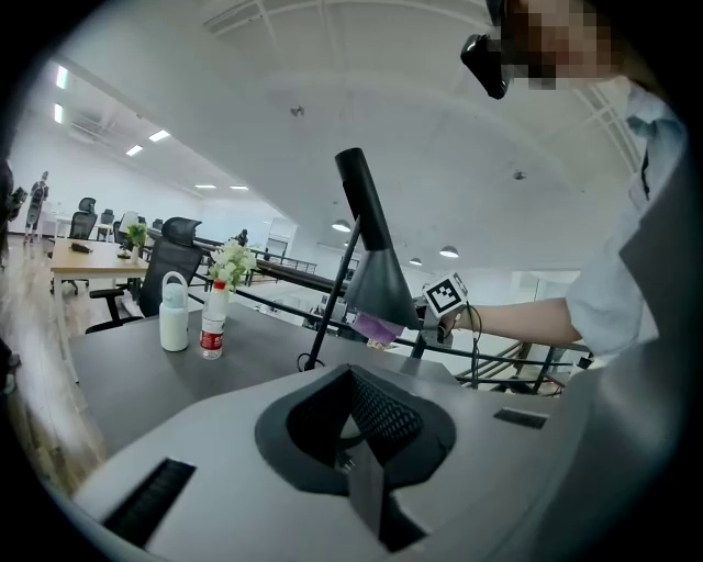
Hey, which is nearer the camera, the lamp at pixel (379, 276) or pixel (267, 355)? the lamp at pixel (379, 276)
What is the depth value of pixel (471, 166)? 222.0 centimetres
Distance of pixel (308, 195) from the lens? 408.1 centimetres
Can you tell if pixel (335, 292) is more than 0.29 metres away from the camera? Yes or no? no
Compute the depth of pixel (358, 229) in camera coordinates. 23.3 centimetres
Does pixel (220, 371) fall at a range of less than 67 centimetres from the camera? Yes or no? yes
